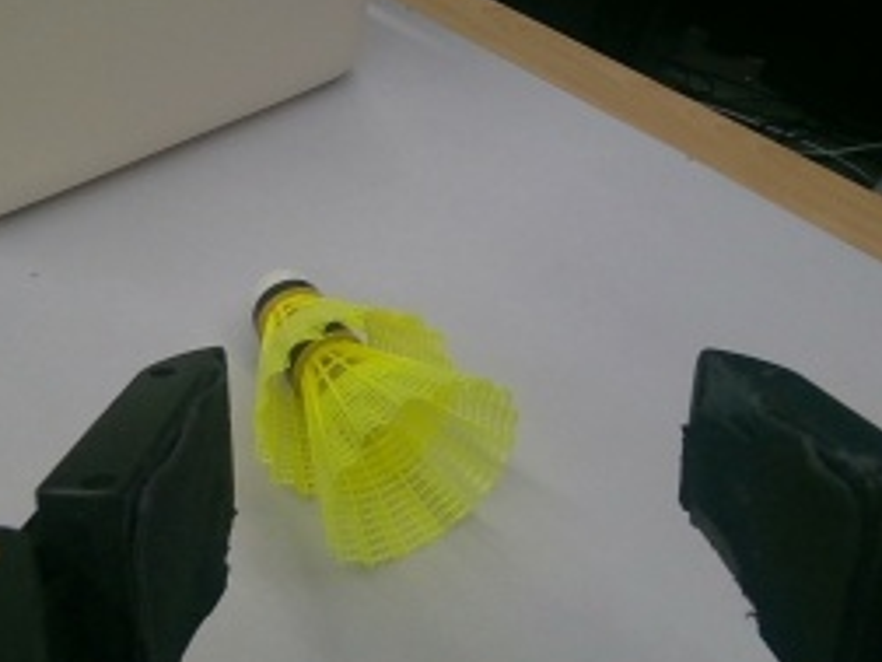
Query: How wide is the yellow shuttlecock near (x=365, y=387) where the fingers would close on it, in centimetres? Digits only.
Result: 8.3
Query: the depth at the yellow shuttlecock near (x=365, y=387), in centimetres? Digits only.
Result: 21.0
